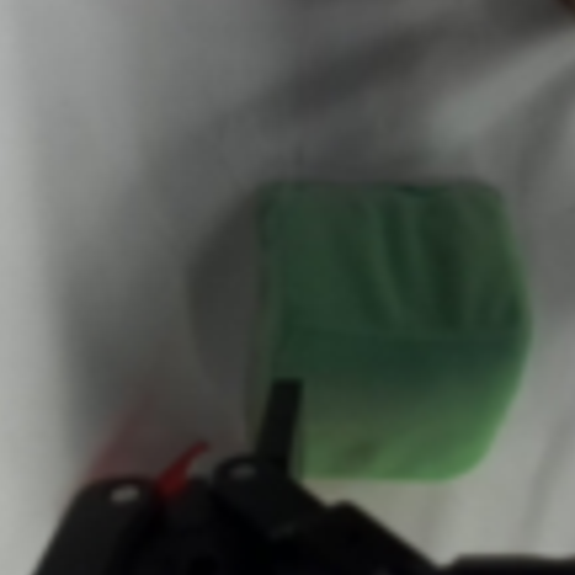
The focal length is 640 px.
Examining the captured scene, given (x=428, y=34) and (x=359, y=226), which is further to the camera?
(x=428, y=34)

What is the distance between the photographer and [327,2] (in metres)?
0.209

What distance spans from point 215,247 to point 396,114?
0.242 ft

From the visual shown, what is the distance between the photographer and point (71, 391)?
21.4cm

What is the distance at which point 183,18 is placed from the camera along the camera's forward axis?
209mm

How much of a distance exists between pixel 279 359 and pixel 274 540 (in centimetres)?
8.8

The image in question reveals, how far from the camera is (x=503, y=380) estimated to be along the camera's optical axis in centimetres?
17.6

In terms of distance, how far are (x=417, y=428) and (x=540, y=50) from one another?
0.134m

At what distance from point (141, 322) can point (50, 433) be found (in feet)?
0.150

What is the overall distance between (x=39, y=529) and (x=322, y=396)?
108 millimetres

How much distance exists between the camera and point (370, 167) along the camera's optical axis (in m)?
0.212

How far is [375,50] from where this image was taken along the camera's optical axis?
210 mm

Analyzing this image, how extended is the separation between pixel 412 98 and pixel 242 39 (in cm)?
5.7

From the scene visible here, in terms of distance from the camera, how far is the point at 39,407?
0.214 m

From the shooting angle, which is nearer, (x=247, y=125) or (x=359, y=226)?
(x=359, y=226)

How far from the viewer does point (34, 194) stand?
21.1 centimetres

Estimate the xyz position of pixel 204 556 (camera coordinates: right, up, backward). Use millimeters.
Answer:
(-12, -40, -97)

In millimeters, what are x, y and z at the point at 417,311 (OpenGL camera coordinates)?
(36, -7, -175)

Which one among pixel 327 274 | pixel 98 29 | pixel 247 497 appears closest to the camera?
pixel 247 497

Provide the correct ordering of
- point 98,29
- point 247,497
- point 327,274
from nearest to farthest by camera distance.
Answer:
1. point 247,497
2. point 327,274
3. point 98,29

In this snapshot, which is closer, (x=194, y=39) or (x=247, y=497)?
(x=247, y=497)

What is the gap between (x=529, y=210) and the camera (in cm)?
21.4

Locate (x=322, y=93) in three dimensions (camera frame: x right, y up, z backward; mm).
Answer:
(12, 63, -211)
